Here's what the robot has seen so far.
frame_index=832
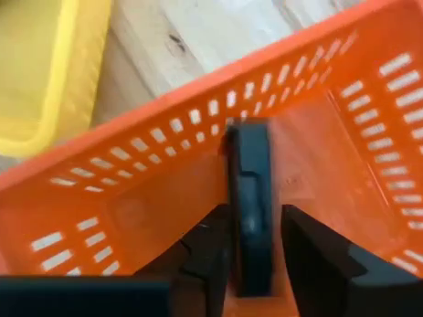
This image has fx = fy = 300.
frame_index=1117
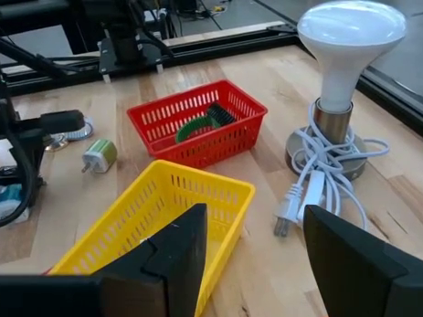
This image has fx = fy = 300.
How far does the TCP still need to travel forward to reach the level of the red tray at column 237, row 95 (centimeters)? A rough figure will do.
Around 33 centimeters forward.
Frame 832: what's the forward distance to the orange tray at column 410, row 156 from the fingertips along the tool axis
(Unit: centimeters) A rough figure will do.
I'd say 2 centimeters.
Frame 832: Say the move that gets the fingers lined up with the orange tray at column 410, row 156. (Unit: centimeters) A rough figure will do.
7 centimeters right and 2 centimeters up in the gripper's own frame.
